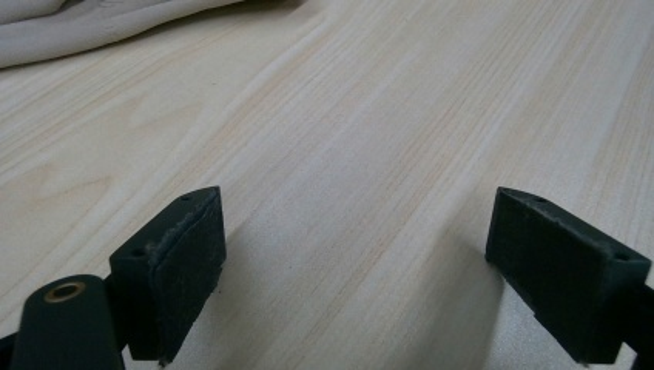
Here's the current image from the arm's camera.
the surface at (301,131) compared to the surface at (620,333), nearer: surface at (620,333)
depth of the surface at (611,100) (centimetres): 13.4
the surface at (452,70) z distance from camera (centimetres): 14.2
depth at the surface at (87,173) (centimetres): 11.7
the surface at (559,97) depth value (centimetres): 13.5
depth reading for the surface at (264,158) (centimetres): 12.1
